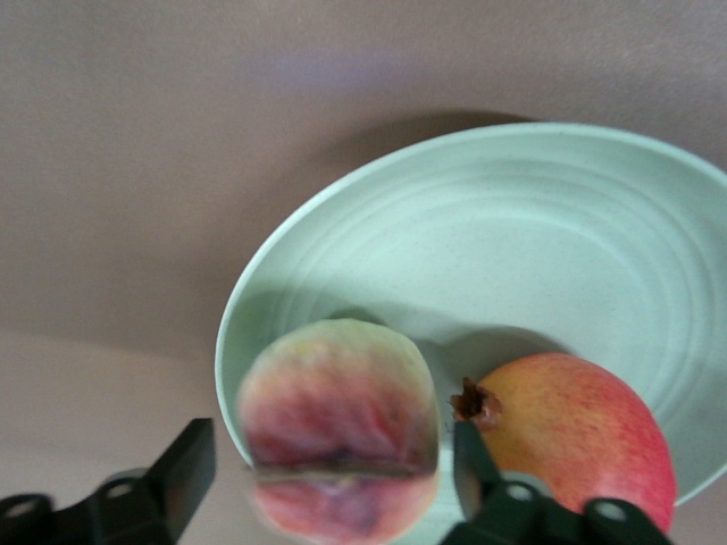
Is it the green plate at (x=545, y=227) or the peach at (x=339, y=426) that's closer to the camera?
(A) the green plate
(B) the peach
Answer:
B
i need the depth for point (x=585, y=55)
(A) 8 cm
(B) 14 cm
Answer:
B
Not the pixel distance, the real one: how far is the green plate at (x=545, y=227) from the peach at (x=339, y=426)?
(A) 11 cm
(B) 15 cm
Answer:
A
How much is the distance from point (x=236, y=144) to point (x=409, y=125)?
(A) 6 cm
(B) 3 cm
(C) 4 cm
Answer:
A
From where this photo was taken, how far away is point (x=331, y=333)?
(A) 25 cm
(B) 16 cm
(C) 40 cm
(D) 10 cm
Answer:
B
Tell me the distance from the viewpoint to point (x=608, y=299).
(A) 18 cm
(B) 10 cm
Answer:
A
Let me check the distance from point (x=608, y=299) to point (x=585, y=55).
(A) 6 cm
(B) 10 cm
(C) 4 cm
Answer:
B
depth from camera for point (x=464, y=68)
(A) 15 cm
(B) 21 cm
Answer:
A
